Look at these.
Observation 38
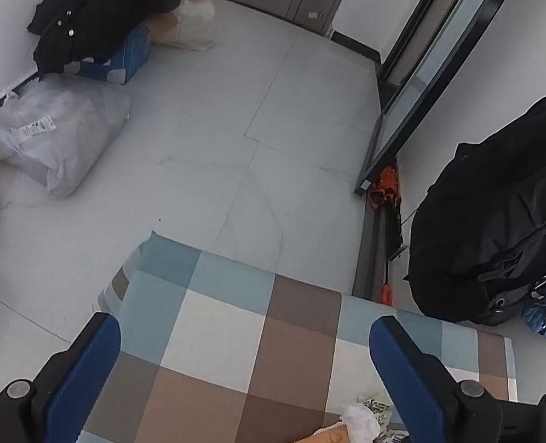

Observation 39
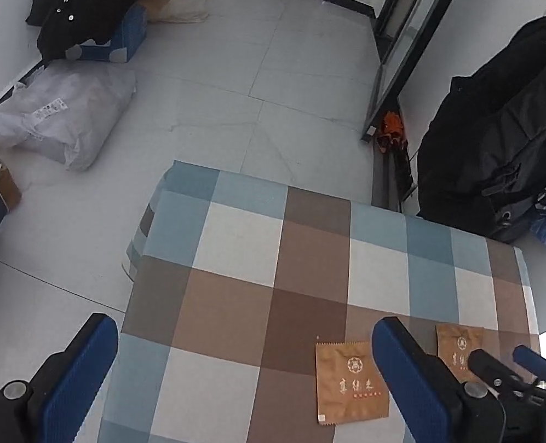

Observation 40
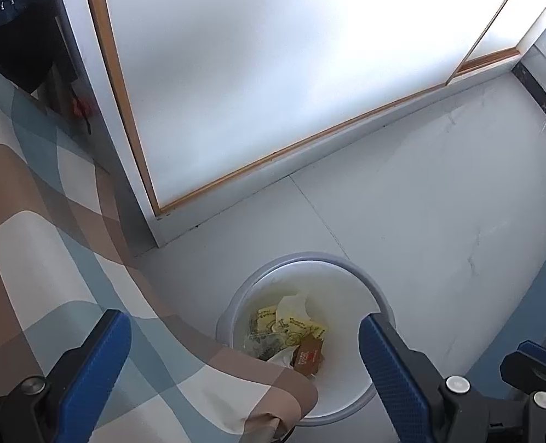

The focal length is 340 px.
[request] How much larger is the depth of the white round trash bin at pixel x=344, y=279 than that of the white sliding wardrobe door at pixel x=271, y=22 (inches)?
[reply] by 5.4 inches
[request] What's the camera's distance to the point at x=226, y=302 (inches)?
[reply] 22.5 inches or so.
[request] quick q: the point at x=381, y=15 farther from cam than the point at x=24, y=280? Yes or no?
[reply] Yes
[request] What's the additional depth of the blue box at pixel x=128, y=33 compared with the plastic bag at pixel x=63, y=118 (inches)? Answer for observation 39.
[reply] That's about 10.9 inches.
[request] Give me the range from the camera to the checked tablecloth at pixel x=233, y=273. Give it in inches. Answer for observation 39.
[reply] 10.0 inches from the camera.
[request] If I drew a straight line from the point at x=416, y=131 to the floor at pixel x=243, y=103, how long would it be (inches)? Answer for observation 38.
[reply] Around 24.6 inches, point to point.
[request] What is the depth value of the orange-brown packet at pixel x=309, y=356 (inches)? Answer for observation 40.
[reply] Roughly 19.4 inches from the viewpoint.
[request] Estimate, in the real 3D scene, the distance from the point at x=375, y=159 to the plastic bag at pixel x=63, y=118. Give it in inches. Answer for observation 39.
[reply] Approximately 35.8 inches.
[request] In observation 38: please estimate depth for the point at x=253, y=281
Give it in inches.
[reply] I'd say 10.7 inches.
